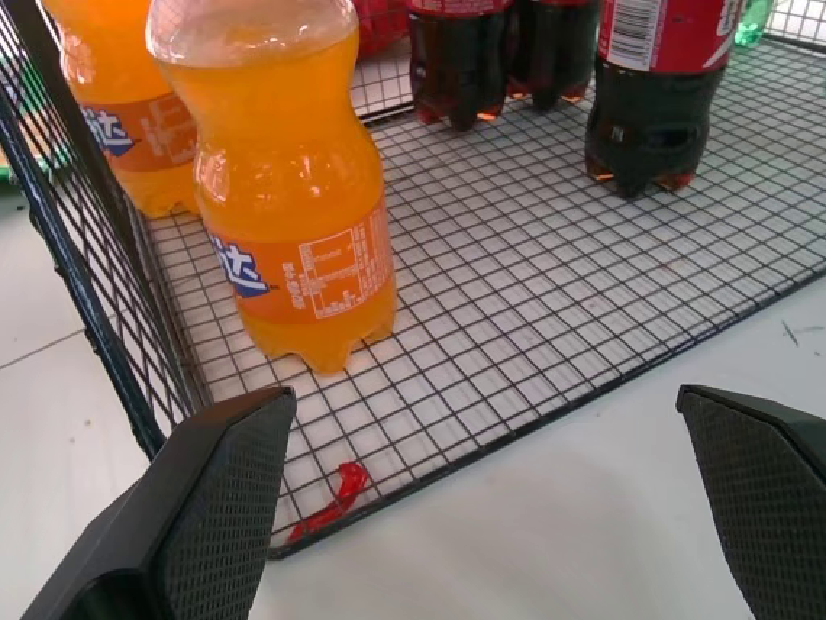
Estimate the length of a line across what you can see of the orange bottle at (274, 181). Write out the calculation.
Physical size: about 6.2 cm
Edges: (194, 195), (381, 163)
Size in the image = sqrt((381 - 194)^2 + (195 - 163)^2) = 190 px
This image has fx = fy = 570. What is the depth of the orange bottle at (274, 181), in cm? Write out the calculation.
Distance from the camera = focal length * physical size / size in the image = 570 * 6.2 / 190 = 18.6 cm
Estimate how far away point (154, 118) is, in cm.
26.9
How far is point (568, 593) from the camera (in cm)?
16.4
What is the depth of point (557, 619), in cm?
16.0
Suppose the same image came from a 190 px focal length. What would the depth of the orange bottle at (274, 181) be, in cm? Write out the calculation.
Distance from the camera = focal length * physical size / size in the image = 190 * 6.2 / 190 = 6.2 cm
